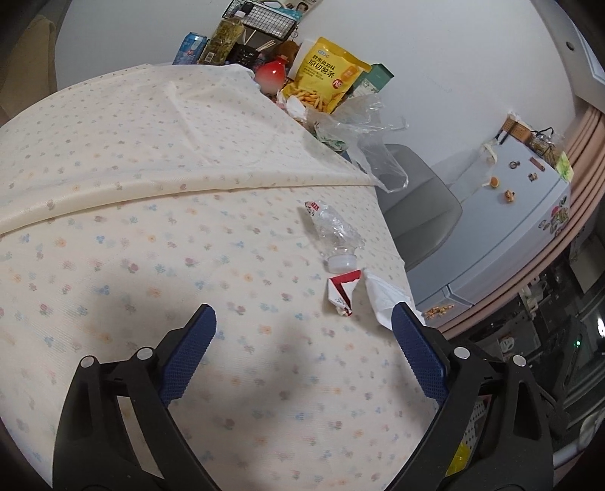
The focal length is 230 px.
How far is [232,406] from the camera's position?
0.12 metres

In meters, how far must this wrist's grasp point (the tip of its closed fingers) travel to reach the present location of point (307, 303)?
0.09

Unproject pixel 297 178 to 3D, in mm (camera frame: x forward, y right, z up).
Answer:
(327, -8, 92)

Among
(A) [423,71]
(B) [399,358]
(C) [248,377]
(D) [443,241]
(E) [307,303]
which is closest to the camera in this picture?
(C) [248,377]

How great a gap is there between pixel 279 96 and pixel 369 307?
0.66 m

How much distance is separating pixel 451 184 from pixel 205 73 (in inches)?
52.03

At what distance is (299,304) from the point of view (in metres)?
0.21

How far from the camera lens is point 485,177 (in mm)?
915

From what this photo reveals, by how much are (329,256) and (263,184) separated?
11.8 centimetres

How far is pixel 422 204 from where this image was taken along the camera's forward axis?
0.74 metres

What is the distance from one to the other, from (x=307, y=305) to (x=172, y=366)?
15.6 centimetres

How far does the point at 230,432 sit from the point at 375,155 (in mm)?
632

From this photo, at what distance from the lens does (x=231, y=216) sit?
0.23m

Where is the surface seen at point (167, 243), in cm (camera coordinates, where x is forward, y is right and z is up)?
(16.5, -10.8, -0.1)

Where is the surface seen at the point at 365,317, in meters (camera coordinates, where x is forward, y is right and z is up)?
(0.250, 0.072, -0.086)

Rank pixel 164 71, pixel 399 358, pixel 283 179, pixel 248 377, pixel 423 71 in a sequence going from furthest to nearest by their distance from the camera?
1. pixel 423 71
2. pixel 164 71
3. pixel 283 179
4. pixel 399 358
5. pixel 248 377

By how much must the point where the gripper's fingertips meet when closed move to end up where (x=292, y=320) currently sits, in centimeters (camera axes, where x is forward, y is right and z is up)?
(6.1, -0.9, -3.2)

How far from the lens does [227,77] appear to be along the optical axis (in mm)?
358

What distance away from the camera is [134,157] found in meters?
0.19

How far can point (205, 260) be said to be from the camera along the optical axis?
0.583 ft

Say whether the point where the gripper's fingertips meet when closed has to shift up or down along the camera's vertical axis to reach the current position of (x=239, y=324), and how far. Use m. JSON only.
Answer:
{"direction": "down", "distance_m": 0.027}

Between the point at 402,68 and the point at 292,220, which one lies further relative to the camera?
the point at 402,68

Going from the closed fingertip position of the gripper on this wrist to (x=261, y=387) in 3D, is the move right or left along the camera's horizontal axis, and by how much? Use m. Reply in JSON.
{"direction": "left", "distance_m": 0.028}

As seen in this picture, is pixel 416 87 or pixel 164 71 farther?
pixel 416 87

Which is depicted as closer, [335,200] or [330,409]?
[330,409]

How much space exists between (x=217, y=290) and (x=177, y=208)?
8.6cm

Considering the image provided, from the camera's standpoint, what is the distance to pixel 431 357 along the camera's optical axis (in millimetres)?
71
